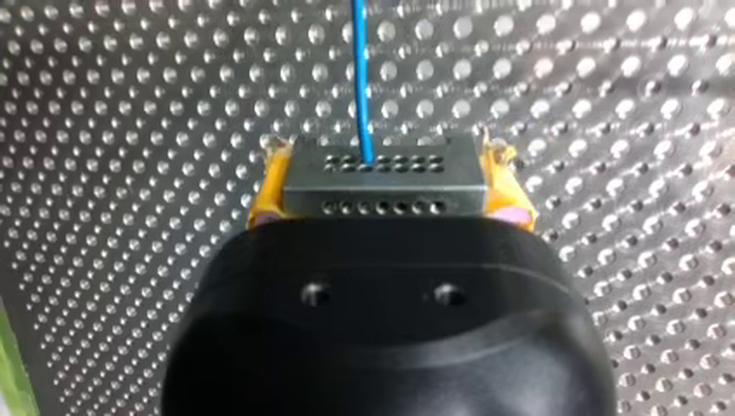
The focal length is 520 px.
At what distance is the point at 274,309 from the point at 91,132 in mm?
342

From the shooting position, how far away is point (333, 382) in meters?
0.067

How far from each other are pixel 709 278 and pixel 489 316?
262mm

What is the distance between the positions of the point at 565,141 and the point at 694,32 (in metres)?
0.073

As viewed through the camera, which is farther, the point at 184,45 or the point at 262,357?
the point at 184,45

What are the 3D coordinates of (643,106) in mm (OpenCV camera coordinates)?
(135, -52, 254)

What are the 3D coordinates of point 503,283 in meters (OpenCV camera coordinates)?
(0.021, 0.011, 0.080)

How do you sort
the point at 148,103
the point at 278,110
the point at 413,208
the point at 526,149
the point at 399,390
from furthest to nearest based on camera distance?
the point at 148,103, the point at 278,110, the point at 526,149, the point at 413,208, the point at 399,390

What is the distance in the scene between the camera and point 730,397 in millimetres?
297

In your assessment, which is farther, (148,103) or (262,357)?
(148,103)

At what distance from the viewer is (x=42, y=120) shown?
369mm

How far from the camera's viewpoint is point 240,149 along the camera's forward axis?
1.084 feet

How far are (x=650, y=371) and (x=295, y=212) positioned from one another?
0.276m

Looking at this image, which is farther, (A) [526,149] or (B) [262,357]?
(A) [526,149]

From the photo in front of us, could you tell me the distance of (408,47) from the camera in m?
0.277

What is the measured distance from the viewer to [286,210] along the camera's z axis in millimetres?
121

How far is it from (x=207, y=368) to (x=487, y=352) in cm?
3.9

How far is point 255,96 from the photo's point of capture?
313mm

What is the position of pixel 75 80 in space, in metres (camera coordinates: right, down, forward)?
(-0.194, -0.089, 0.347)

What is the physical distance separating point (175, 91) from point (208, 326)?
28.5 cm

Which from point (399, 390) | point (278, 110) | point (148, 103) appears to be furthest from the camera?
point (148, 103)

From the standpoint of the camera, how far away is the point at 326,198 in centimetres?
11.9

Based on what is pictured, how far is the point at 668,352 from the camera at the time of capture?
0.977 feet
